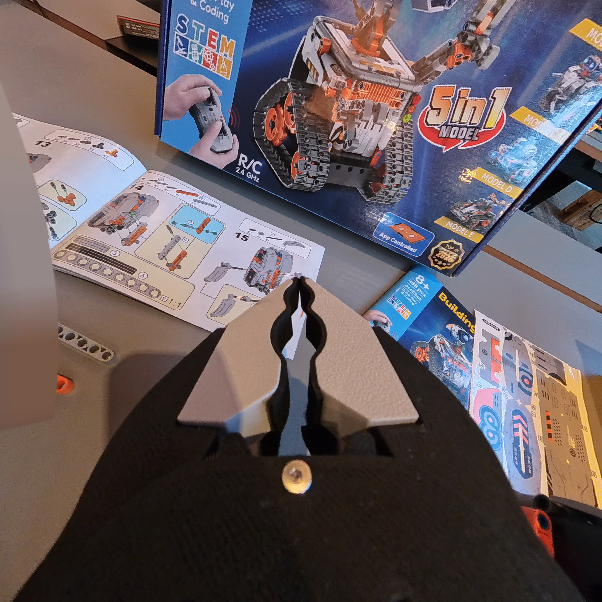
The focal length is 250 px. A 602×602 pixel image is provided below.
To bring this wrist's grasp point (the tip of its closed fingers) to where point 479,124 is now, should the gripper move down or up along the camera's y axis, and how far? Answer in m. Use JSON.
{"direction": "up", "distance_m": 0.121}

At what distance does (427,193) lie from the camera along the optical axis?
0.221m

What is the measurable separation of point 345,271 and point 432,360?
0.372 feet

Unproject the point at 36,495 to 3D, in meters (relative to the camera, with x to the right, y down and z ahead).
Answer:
(-0.126, 0.093, 0.120)

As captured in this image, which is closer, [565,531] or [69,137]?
[565,531]

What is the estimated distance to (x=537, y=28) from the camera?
0.535 feet

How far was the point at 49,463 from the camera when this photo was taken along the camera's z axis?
0.415 ft

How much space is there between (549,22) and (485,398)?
27.0 centimetres

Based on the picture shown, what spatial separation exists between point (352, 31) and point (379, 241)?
0.155 m

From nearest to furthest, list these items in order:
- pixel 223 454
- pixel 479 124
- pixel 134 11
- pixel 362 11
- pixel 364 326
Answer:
pixel 223 454, pixel 364 326, pixel 362 11, pixel 479 124, pixel 134 11

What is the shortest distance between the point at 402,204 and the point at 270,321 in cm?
19.1

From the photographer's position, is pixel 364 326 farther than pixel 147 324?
No

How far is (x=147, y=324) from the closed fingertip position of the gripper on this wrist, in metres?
0.109

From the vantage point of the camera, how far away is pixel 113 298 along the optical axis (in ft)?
0.573

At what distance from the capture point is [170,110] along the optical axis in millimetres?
220

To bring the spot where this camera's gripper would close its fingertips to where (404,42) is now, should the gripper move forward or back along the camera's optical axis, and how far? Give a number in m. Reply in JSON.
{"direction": "forward", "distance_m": 0.022}

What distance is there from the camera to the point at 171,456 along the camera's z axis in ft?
0.188

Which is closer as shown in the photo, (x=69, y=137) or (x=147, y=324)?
(x=147, y=324)

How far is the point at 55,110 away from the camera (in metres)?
0.245

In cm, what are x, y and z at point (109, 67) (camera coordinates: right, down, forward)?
(-23.1, -28.1, 30.4)

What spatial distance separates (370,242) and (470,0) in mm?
179

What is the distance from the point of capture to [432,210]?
0.228 metres

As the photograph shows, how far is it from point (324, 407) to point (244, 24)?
0.861 feet

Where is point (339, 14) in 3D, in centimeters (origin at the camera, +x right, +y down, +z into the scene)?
(2.7, -19.7, 17.4)

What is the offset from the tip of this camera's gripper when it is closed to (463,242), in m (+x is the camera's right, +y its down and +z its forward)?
(0.154, -0.042, 0.084)

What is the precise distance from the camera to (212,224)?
22.8 cm

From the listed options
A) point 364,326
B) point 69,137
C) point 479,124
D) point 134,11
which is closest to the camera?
point 364,326
